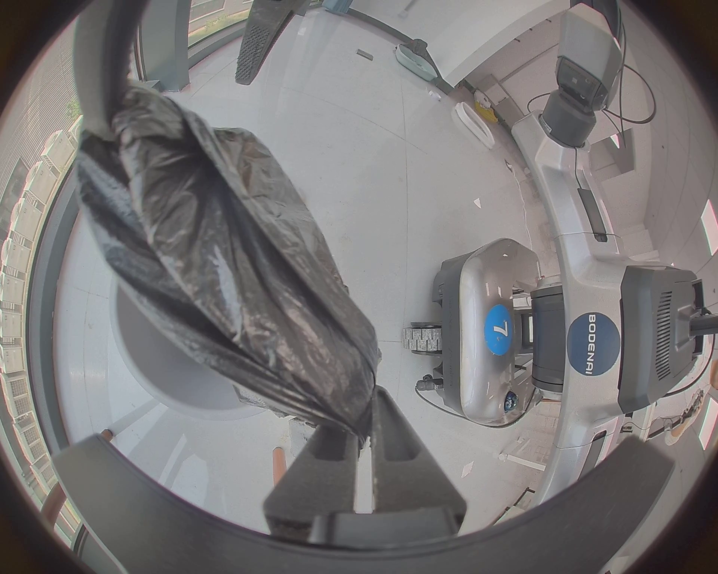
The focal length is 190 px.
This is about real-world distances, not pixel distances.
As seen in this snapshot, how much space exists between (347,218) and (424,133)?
2.427 ft

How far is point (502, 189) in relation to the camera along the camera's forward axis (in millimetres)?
1161

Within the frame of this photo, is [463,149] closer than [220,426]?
No

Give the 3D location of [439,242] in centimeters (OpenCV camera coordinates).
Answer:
(28.5, -15.7, 65.3)

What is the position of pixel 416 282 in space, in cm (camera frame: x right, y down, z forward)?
(17.0, -1.4, 56.7)

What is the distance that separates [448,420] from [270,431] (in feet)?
1.795

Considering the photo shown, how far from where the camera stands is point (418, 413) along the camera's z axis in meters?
0.493

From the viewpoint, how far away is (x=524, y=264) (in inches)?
20.05

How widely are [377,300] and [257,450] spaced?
456 millimetres

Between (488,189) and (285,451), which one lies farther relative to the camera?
(488,189)

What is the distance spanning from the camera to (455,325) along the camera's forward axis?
1.163 ft

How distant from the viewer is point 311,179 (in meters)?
0.469

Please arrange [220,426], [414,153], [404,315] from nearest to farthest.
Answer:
[220,426], [404,315], [414,153]

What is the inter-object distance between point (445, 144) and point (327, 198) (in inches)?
34.69

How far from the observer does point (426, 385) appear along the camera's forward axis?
420 millimetres

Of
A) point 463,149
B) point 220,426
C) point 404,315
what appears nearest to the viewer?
point 220,426

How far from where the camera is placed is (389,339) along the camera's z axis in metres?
0.494

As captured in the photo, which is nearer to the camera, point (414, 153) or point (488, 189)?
point (414, 153)

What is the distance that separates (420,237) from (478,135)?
1468 mm

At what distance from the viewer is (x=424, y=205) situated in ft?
2.149

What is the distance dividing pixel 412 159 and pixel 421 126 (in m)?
0.344

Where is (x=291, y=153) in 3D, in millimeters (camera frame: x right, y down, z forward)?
(-186, -364, 450)

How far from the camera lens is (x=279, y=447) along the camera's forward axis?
1.096 ft
